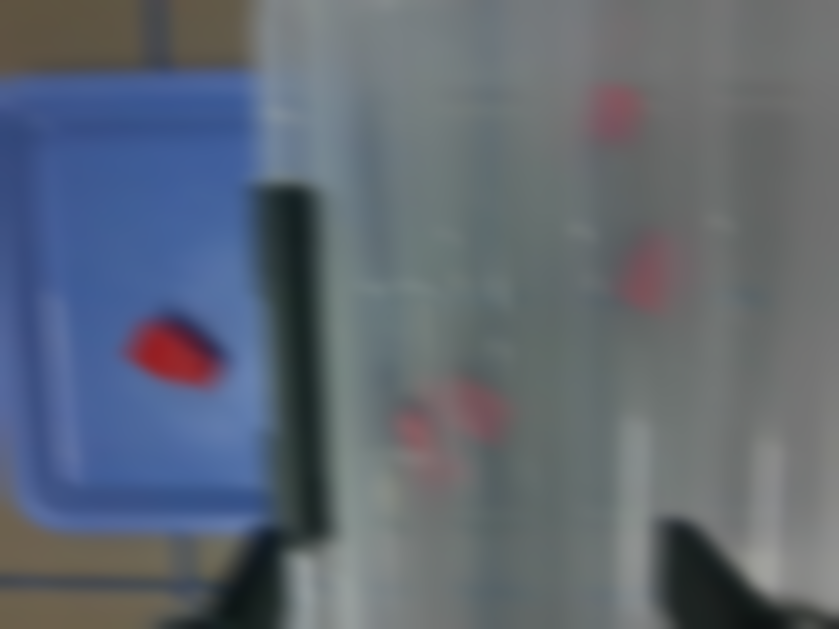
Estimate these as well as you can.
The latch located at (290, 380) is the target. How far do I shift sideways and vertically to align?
Left by 2.3 inches / up by 1.2 inches
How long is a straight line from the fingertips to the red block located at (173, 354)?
12.9 inches
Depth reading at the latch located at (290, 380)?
8.0 inches
